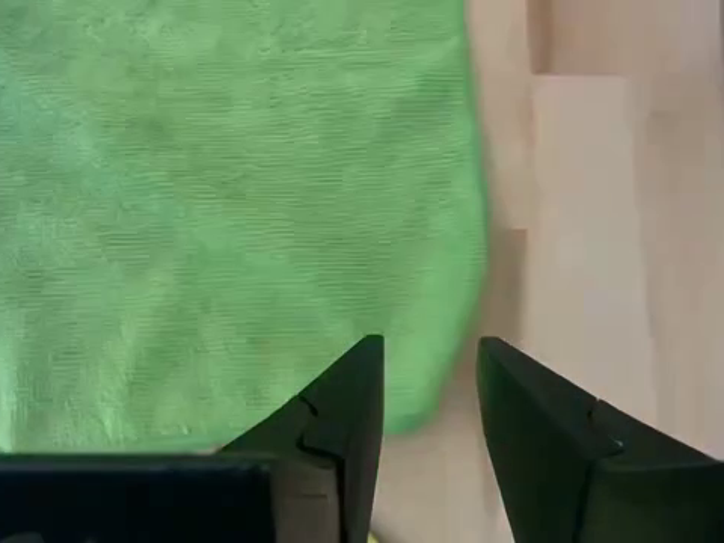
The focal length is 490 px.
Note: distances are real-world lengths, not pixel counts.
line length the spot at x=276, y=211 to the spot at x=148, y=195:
0.052 metres
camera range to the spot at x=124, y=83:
0.208 metres
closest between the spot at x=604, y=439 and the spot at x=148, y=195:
The spot at x=604, y=439
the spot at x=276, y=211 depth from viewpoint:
0.200 metres
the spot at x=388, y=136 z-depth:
0.204 metres
